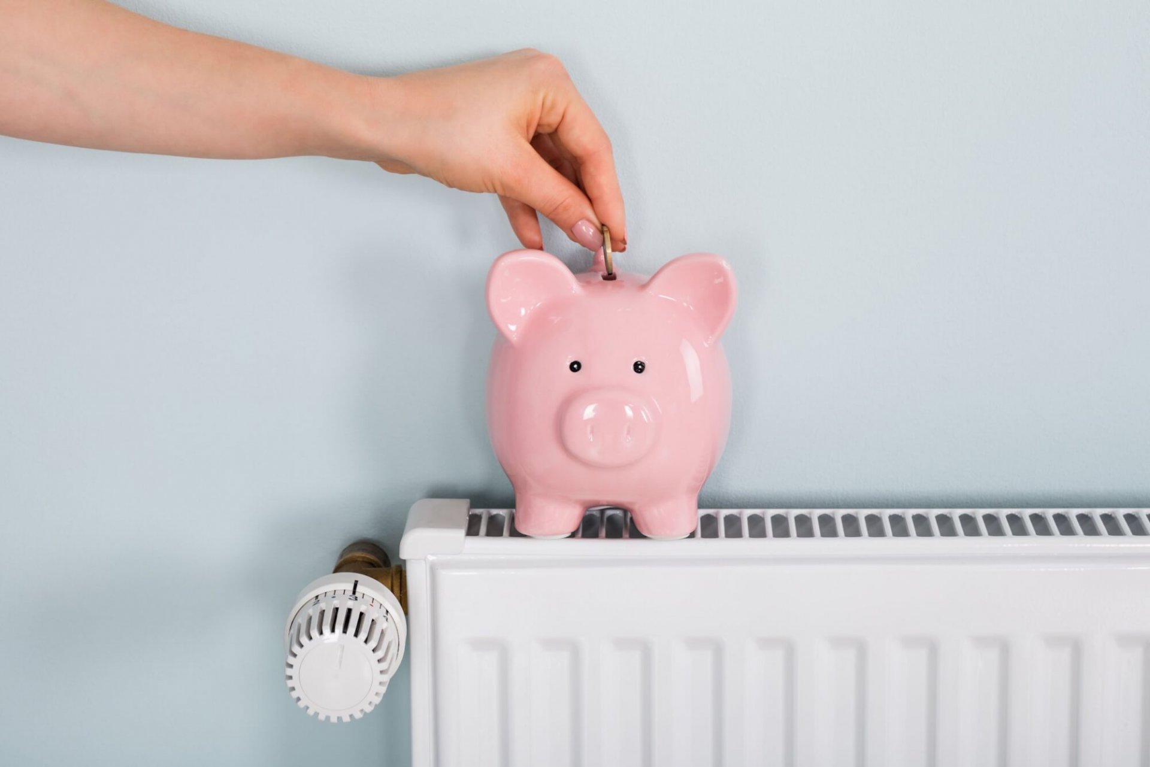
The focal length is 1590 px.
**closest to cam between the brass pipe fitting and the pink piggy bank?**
the pink piggy bank

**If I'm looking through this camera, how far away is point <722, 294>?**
677 mm

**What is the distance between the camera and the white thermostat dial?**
686 mm

